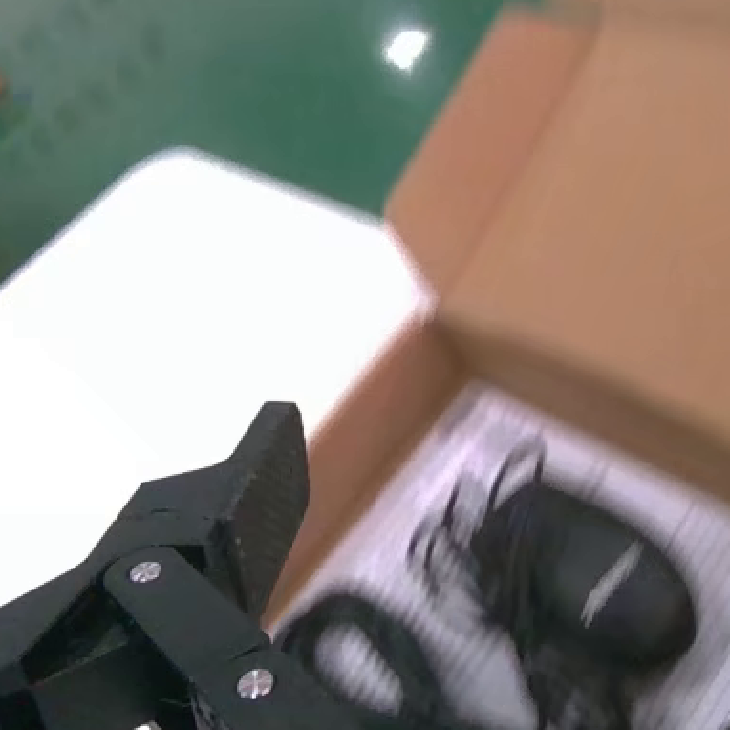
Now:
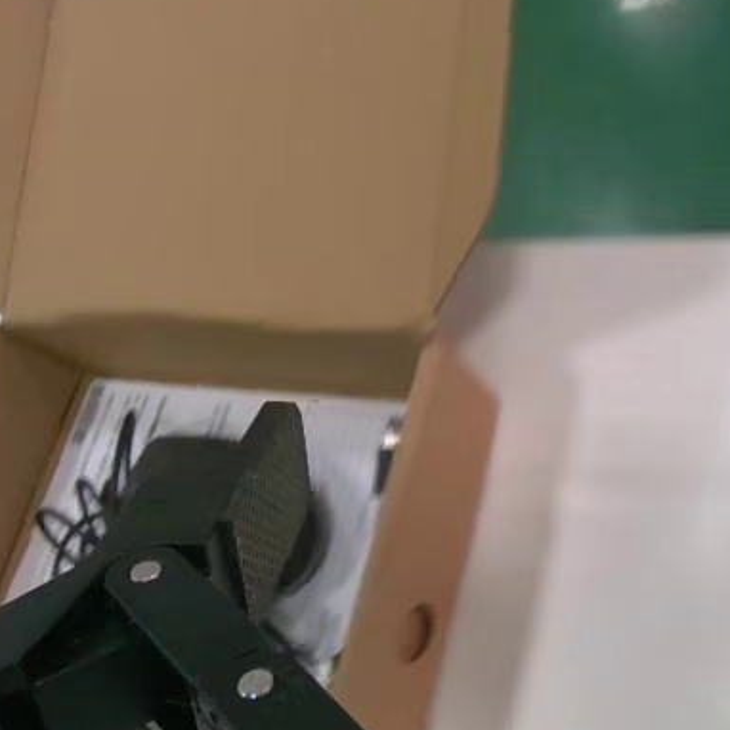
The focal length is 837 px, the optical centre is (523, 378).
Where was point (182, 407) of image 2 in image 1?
[561, 456]
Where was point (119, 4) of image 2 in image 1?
[655, 88]
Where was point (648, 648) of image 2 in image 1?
out of view
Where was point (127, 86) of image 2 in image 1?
[641, 163]
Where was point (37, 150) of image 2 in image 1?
[525, 178]
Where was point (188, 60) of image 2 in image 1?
[715, 167]
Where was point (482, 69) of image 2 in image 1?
out of view
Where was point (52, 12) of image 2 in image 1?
[580, 66]
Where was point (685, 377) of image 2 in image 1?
out of view
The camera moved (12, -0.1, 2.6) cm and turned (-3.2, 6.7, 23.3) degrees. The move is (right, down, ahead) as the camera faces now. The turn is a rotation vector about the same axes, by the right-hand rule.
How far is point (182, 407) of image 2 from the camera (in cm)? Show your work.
In image 1: (561, 456)
Lens distortion: small
Without the rotation = (561, 456) rotated by (3.2, -6.7, -23.3) degrees = (484, 409)
Shift in x = 484 - 182 = 302 px
Pixels from centre = 484 - 523 = -39 px
Depth = (focal length × move right - pixels from centre × move ahead) / shift = (837 × 12 - (-39) × 2.6) / 302 = (10044 - (-101.4)) / 302 = 10145.4 / 302 = 33.6 cm
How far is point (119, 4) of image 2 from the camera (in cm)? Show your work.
In image 1: (655, 88)
Lens distortion: small
Without the rotation = (655, 88) rotated by (3.2, -6.7, -23.3) degrees = (424, 27)
Shift in x = 424 - 119 = 305 px
Pixels from centre = 424 - 523 = -99 px
Depth = (focal length × move right - pixels from centre × move ahead) / shift = (837 × 12 - (-99) × 2.6) / 305 = (10044 - (-257.4)) / 305 = 10301.4 / 305 = 33.8 cm
